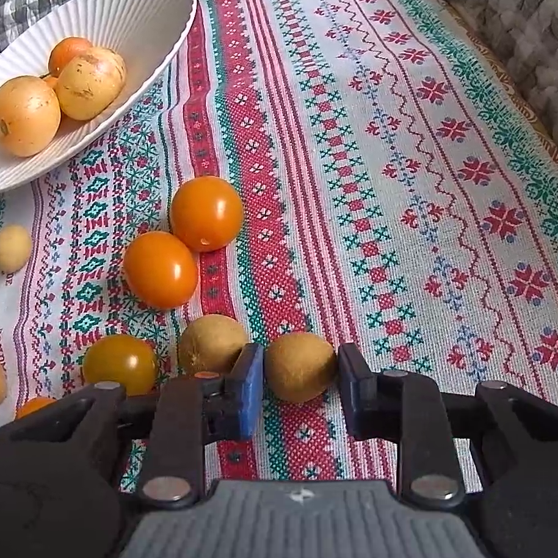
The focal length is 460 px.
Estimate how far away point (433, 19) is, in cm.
24.9
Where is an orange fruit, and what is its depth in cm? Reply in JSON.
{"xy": [206, 206], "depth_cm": 19.0}
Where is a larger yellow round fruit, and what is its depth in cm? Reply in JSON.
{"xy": [23, 112], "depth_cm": 22.3}
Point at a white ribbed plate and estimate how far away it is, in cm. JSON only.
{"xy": [135, 15], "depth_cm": 29.2}
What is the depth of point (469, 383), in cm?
15.3
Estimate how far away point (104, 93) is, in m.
0.246
